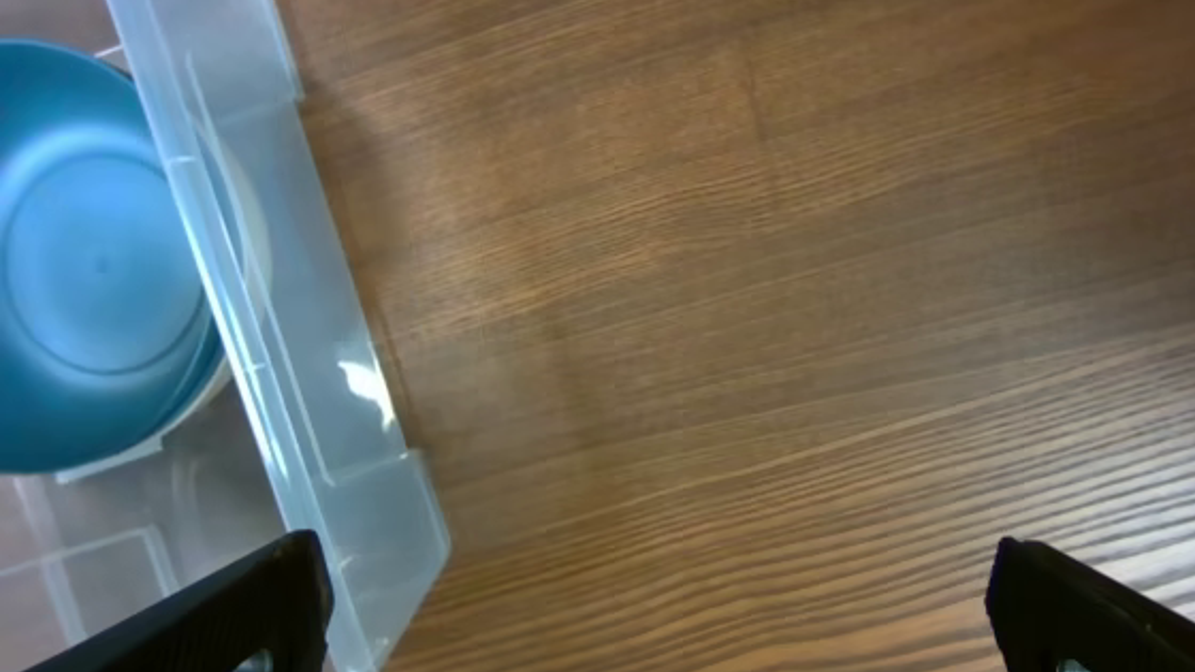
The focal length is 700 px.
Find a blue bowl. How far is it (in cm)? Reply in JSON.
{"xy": [107, 323], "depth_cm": 37.0}
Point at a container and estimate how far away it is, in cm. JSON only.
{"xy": [201, 515], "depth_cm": 39.9}
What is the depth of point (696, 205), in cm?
37.1
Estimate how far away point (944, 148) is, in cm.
36.0
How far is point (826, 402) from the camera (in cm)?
37.2
